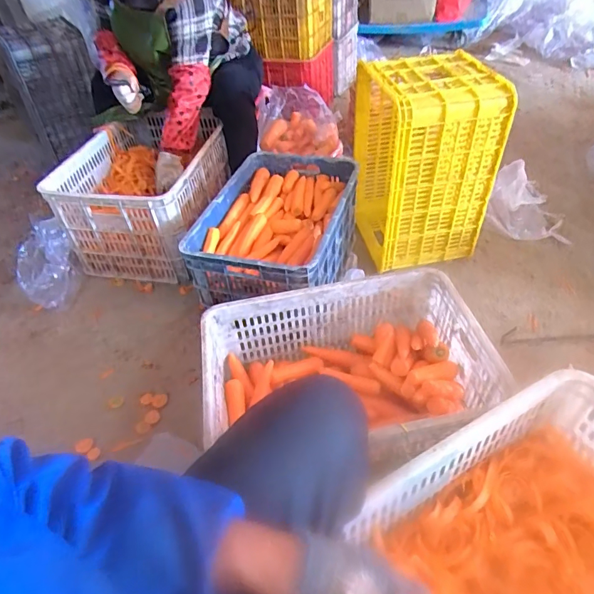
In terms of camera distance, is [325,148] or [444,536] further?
[325,148]

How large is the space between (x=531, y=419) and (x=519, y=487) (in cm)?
11.7

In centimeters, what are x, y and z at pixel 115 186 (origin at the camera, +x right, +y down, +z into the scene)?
(-62.9, -38.3, 151.0)

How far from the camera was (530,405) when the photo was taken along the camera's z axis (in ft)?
2.249

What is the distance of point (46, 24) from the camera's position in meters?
1.867

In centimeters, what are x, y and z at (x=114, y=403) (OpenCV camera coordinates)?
(-45.2, 26.5, 108.3)

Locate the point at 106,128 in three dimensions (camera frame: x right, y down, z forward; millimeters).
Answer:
(-668, -594, 1532)

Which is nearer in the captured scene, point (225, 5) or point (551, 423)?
point (551, 423)

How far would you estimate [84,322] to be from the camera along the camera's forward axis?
133.2cm

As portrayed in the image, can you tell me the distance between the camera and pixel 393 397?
893 mm

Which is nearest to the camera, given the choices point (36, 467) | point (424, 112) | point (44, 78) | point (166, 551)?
point (166, 551)

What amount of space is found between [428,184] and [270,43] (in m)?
1.232

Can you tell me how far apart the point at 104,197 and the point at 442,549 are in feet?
3.826

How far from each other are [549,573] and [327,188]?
3.491 ft

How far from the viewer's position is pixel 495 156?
114.4 centimetres

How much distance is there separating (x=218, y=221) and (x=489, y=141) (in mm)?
749

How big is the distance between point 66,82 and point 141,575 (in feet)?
6.769

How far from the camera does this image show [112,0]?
1399 mm

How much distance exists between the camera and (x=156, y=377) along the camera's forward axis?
3.758ft

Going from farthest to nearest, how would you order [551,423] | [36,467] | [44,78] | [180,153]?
1. [44,78]
2. [180,153]
3. [551,423]
4. [36,467]

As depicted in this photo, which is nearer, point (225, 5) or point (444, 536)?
point (444, 536)

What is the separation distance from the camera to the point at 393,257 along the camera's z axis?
4.301ft

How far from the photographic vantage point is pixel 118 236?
1.327 m
